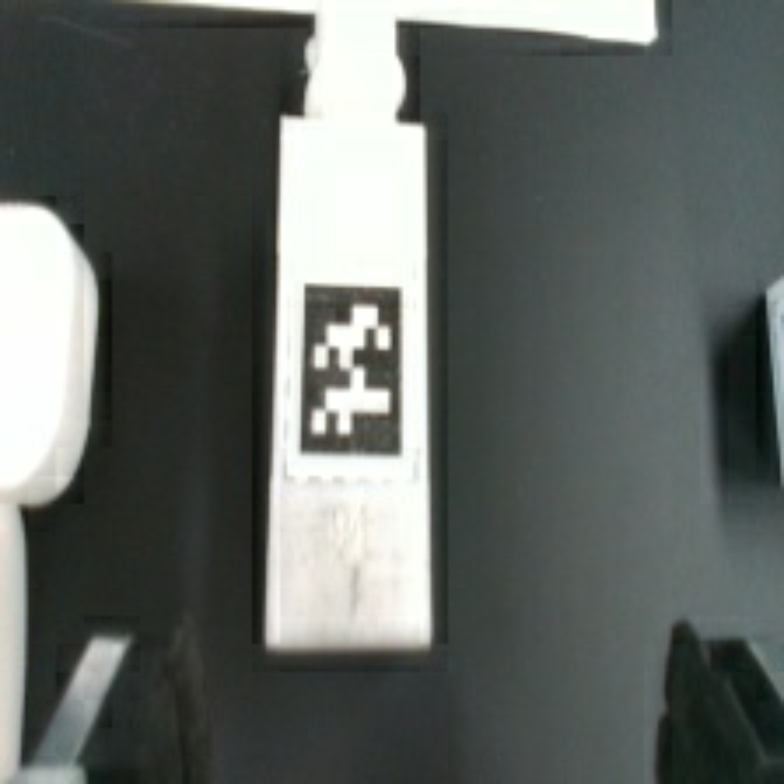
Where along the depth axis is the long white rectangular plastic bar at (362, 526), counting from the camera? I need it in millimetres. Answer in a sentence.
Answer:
Looking through the camera, the long white rectangular plastic bar at (362, 526) is about 106 mm away.
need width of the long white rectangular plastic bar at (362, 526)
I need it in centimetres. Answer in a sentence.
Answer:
The physical width of the long white rectangular plastic bar at (362, 526) comes out to 3.1 cm.
